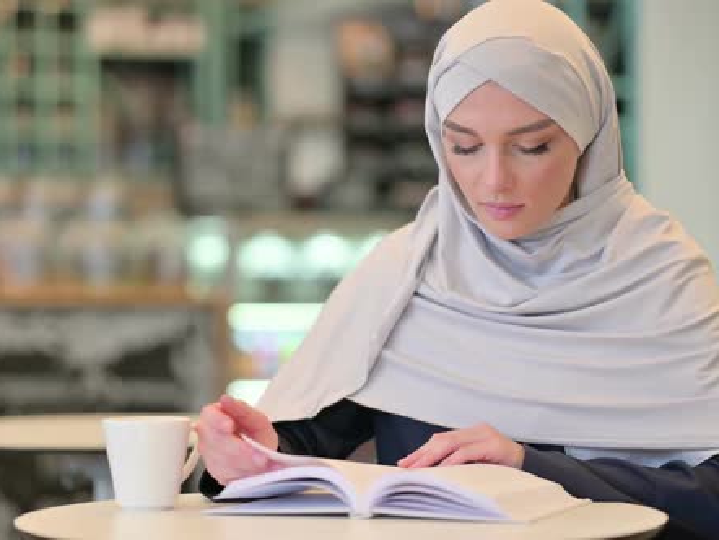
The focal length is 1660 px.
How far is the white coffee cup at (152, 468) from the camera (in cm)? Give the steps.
Opposite edges: (147, 416), (147, 509)
True size: about 9.1 cm
Size in the image = 509 - 416 = 93 px
Depth = focal length * true size / size in the image = 1660 * 9.1 / 93 = 162.4 cm
